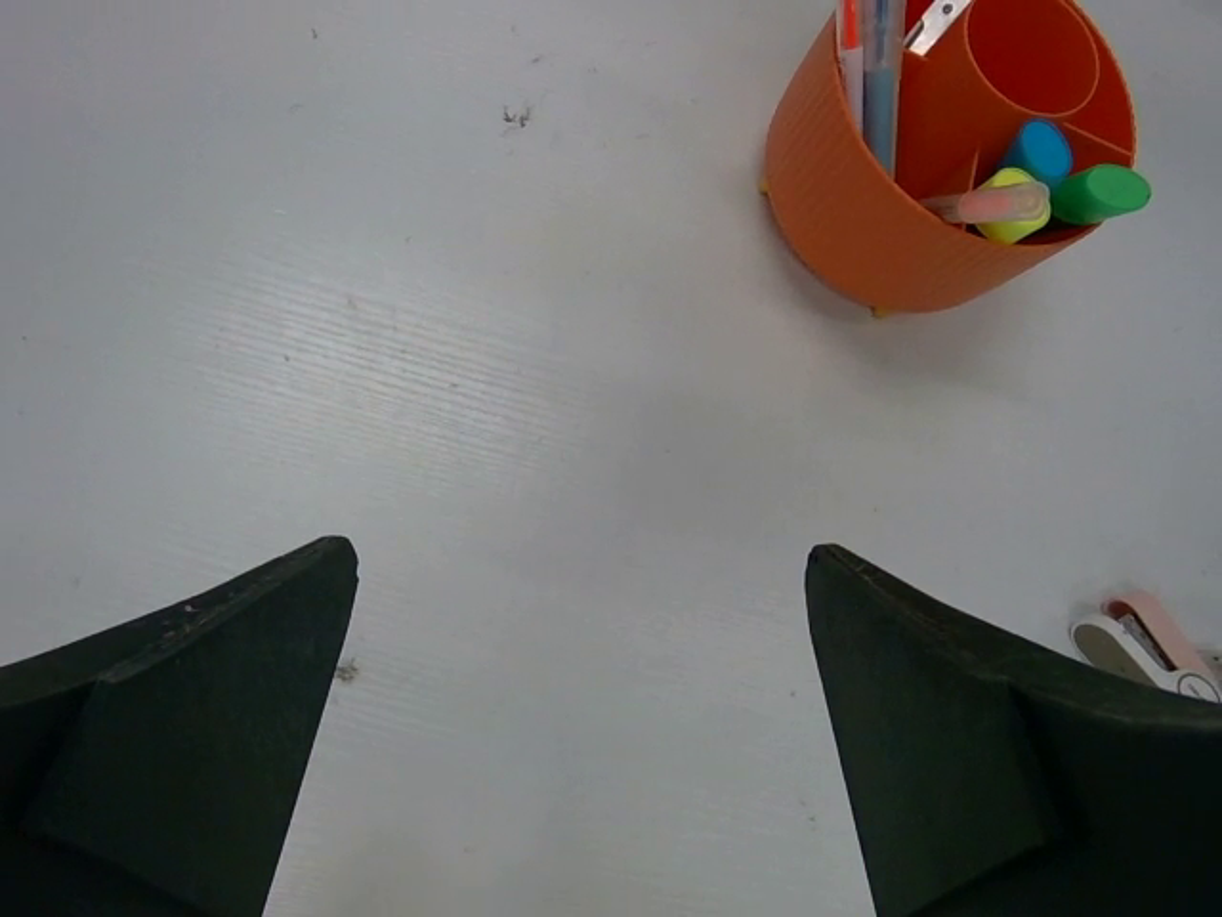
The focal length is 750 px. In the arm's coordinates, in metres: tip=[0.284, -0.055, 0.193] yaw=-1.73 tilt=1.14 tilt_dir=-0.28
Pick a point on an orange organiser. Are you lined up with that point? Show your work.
Orange organiser: at (1016, 62)
Spot straight below the gripper: (489, 610)
Error right in the image ≈ 0.209 m
Error up in the image ≈ 0.232 m
Image right, in the arm's axes = (cos(yaw), sin(yaw)) = (cos(-1.73), sin(-1.73)) = (-0.159, -0.987)
Image up, in the arm's axes = (-sin(yaw), cos(yaw)) = (0.987, -0.159)
Move = error right * image right + error up * image up = 0.209 * (-0.159, -0.987) + 0.232 * (0.987, -0.159) = (0.196, -0.243) m
New position = tip + move = (0.284, -0.055) + (0.196, -0.243) = (0.480, -0.298) m
Distance to move = sqrt(0.196^2 + (-0.243)^2) = 0.312 m
Lined up (within 0.02 m)? 0.312 >= 0.02, so no
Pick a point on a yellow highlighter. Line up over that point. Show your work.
Yellow highlighter: at (1007, 234)
Spot straight below the gripper: (489, 610)
Error right in the image ≈ 0.189 m
Error up in the image ≈ 0.144 m
Image right, in the arm's axes = (cos(yaw), sin(yaw)) = (cos(-1.73), sin(-1.73)) = (-0.159, -0.987)
Image up, in the arm's axes = (-sin(yaw), cos(yaw)) = (0.987, -0.159)
Move = error right * image right + error up * image up = 0.189 * (-0.159, -0.987) + 0.144 * (0.987, -0.159) = (0.112, -0.209) m
New position = tip + move = (0.284, -0.055) + (0.112, -0.209) = (0.396, -0.264) m
Distance to move = sqrt(0.112^2 + (-0.209)^2) = 0.237 m
Already lined up (within 0.02 m)? 0.237 >= 0.02, so no
